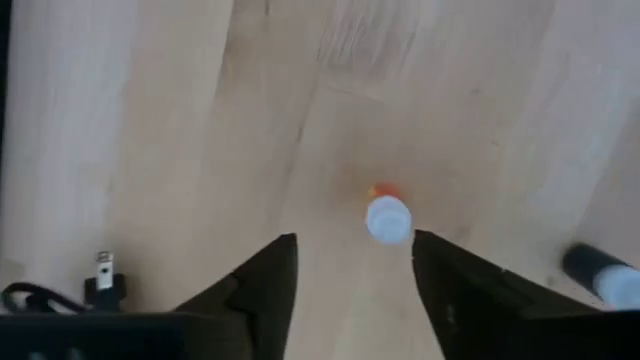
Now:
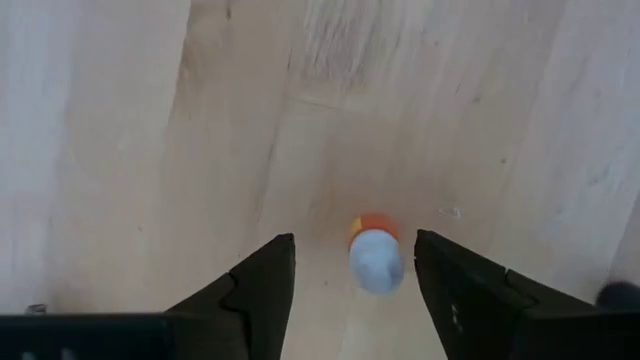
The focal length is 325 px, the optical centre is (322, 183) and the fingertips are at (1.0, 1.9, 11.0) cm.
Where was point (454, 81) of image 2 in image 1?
[457, 76]
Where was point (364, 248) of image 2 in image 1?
[378, 210]
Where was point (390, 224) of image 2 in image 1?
[399, 191]
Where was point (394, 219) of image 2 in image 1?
[402, 187]
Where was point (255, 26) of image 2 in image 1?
[290, 22]
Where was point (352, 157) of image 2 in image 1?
[369, 136]
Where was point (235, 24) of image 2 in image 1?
[273, 20]
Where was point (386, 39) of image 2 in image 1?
[402, 37]
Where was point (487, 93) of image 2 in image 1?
[484, 87]
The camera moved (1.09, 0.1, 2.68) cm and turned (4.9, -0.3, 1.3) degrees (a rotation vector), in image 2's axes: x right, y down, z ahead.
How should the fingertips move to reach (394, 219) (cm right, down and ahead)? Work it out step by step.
Same point in image 1: (402, 187)
Lens distortion: small, but the shift is too small to rely on once the turn is undone
Estimated depth ≈ 13.3 cm
Right of the camera = (x − centre x) × depth ÷ focal length = (394 − 322) × 13.3 ÷ 325 = 2.9 cm
Down from the camera = (y − centre y) × depth ÷ focal length = (219 − 183) × 13.3 ÷ 325 = 1.5 cm
From the fingertips = (right, down, depth) − fingertips = (2.9, 1.5, 13.3) − (1.0, 1.9, 11.0) = (1.9, -0.4, 2.3) cm
Between the fingers? no
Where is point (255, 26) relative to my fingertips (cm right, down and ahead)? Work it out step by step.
Same point in image 1: (290, 22)
Lens distortion: small
Without the rotation = (290, 22) rotated by (-4.9, 0.3, -1.3) degrees = (290, 56)
Disparity in x = 290 − 255 = 35 px
Pixels from centre = 290 − 322 = -32 px
Depth = (focal length × move right − pixels from centre × move ahead) ÷ disparity = (325 × 1.09 − (-32) × 2.68) ÷ 35 = (354.25 − (-85.76)) ÷ 35 = 440.01 ÷ 35 = 12.6 cm
Right of the camera = (x − centre x) × depth ÷ focal length = (255 − 322) × 12.6 ÷ 325 = -2.6 cm
Down from the camera = (y − centre y) × depth ÷ focal length = (26 − 183) × 12.6 ÷ 325 = -6.1 cm
From the fingertips = (right, down, depth) − fingertips = (-2.6, -6.1, 12.6) − (1.0, 1.9, 11.0) = (-3.6, -8.0, 1.6) cm
Between the fingers? no
